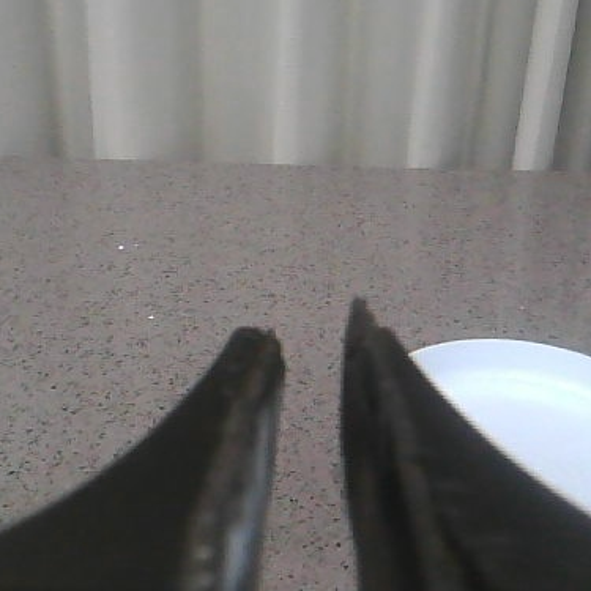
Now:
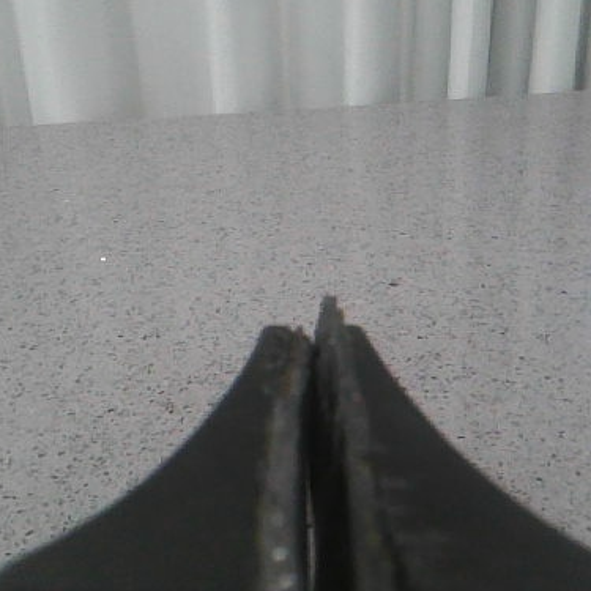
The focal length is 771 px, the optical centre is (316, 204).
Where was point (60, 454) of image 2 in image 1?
hidden
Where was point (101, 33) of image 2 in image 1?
[170, 76]
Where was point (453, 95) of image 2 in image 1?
[518, 166]
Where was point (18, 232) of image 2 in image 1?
[70, 277]
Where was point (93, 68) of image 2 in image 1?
[159, 108]
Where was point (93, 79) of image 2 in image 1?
[158, 119]
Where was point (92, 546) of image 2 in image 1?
on the gripper
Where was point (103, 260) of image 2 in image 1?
[150, 318]
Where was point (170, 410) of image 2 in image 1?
hidden
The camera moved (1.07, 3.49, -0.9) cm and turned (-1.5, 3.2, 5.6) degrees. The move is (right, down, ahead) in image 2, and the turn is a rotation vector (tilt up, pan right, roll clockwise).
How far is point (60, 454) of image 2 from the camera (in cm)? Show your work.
In image 1: hidden, so can't triangulate
Depth ≈ 34.3 cm
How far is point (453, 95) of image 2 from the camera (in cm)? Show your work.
In image 1: (518, 166)
Lens distortion: small
Corrected for the turn = (518, 166) rotated by (1.5, -3.2, -5.6) degrees = (467, 129)
Shift in y = 129 − 95 = 34 px
Pixels from centre = 129 − 204 = -75 px
Depth = (focal length × move down − pixels from centre × move ahead) / shift = (771 × 3.49 − (-75) × (-0.9)) / 34 = (2690.79 − 67.5) / 34 = 2623.29 / 34 = 77.2 cm
